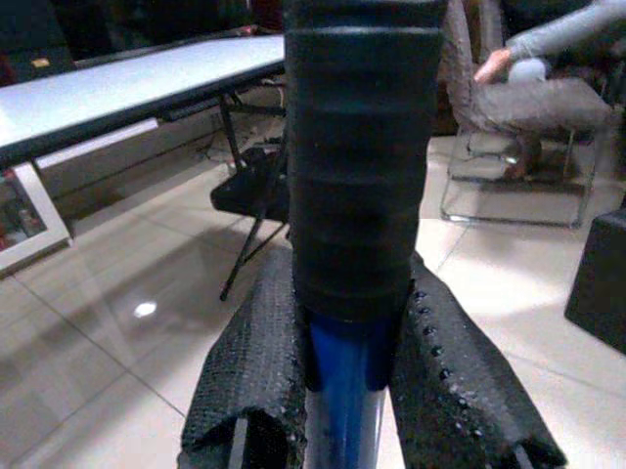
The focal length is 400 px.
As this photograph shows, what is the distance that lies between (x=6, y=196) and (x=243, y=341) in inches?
67.39

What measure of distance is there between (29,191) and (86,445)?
3.261 feet

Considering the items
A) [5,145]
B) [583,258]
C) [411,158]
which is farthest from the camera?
[583,258]

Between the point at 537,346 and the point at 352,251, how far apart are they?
103.3 centimetres

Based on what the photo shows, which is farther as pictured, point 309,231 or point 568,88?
point 568,88

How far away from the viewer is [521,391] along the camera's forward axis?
5.9cm

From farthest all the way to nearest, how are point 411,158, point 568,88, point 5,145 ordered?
point 568,88 → point 5,145 → point 411,158

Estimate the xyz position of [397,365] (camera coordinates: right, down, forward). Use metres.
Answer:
(0.016, 0.026, 0.074)

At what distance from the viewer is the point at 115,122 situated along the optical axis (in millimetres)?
584

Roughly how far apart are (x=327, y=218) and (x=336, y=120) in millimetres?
15

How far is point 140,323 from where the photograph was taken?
1.15 meters

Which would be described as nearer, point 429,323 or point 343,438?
point 429,323

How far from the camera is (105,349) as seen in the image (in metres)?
1.07

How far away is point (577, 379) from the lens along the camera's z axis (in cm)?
84.0

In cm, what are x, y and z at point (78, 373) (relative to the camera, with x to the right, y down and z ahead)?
(-61.1, 37.2, 101.3)

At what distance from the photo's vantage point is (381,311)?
0.07m

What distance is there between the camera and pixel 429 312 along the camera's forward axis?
70 millimetres

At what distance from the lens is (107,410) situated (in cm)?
90.9

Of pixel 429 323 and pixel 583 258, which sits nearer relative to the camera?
pixel 429 323

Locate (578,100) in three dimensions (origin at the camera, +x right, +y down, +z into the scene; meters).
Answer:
(0.780, -0.385, 1.164)

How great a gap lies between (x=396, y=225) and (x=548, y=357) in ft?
3.34

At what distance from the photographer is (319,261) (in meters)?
0.07
